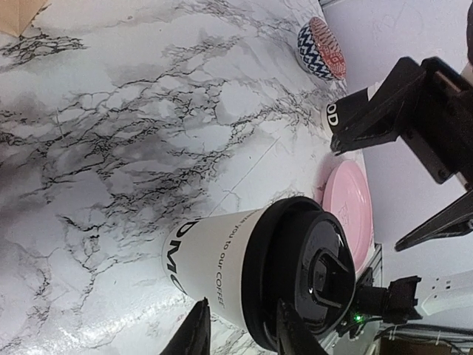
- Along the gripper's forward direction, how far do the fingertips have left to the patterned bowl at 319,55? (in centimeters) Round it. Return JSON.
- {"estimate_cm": 31}
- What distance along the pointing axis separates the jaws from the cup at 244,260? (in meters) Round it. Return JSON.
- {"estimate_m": 0.02}
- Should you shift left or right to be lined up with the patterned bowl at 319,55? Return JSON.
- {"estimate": "right"}
